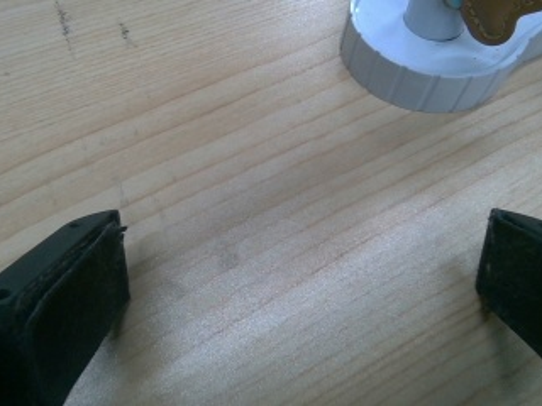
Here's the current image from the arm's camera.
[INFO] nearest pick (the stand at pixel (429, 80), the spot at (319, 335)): the spot at (319, 335)
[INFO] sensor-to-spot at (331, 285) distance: 0.097 metres
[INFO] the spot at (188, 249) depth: 0.101 metres
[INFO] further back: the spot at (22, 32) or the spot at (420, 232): the spot at (22, 32)
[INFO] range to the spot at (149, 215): 0.105 metres
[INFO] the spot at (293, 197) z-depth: 0.109 metres
